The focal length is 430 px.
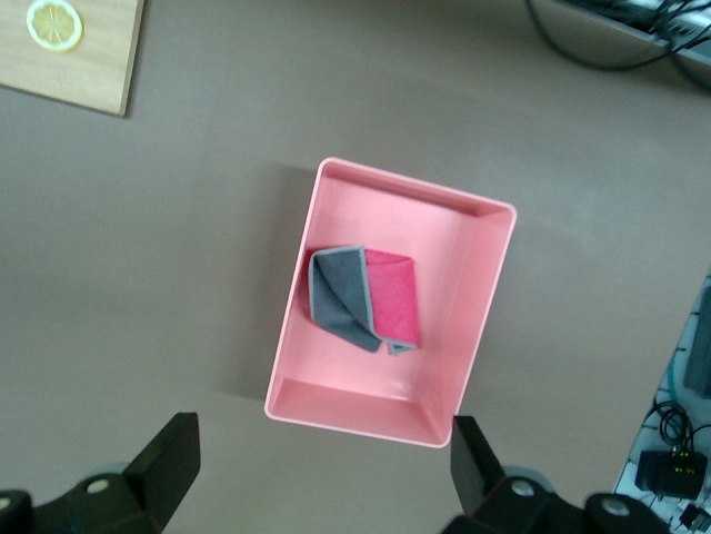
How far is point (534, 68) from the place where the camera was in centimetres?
58.4

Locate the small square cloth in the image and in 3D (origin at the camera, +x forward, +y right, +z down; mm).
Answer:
(367, 298), at (587, 12, 41)

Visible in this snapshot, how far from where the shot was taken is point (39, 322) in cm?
57.5

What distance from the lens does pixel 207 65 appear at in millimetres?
545

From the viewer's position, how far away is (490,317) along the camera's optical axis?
63.8 centimetres

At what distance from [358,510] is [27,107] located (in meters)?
0.723

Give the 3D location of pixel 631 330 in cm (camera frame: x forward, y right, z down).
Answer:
(66.2, 42.4, 9.7)

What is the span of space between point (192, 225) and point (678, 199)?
703mm

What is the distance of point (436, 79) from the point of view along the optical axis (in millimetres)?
575

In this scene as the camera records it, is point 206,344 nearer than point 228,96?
No

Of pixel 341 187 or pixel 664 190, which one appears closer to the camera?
pixel 341 187

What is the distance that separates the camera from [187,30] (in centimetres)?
53.6

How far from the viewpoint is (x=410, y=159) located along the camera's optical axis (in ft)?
1.934

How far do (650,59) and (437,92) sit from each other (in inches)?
12.14

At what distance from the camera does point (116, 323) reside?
585mm

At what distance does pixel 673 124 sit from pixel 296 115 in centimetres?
54.0

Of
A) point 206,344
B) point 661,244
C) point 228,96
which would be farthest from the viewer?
point 661,244

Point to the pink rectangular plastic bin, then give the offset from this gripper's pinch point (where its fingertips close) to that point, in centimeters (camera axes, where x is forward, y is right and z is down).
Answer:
(482, 289), offset (39.3, 17.2, -3.3)

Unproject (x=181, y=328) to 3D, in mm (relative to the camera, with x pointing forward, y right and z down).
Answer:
(596, -246, 83)
